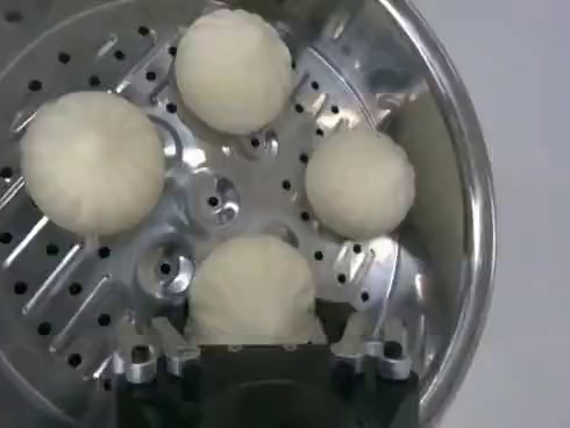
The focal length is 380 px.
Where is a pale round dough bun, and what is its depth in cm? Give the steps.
Position in the image: (234, 58)
Endpoints: (187, 32), (281, 110)
Span in the image = √((281 − 187)² + (110 − 32)²) = 122 px
Real span ≈ 7.0 cm
Depth = focal length × real span / span in the image = 380 × 7.0 / 122 = 21.8 cm
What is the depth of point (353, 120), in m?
0.277
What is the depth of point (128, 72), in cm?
23.9
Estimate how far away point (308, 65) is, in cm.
27.6
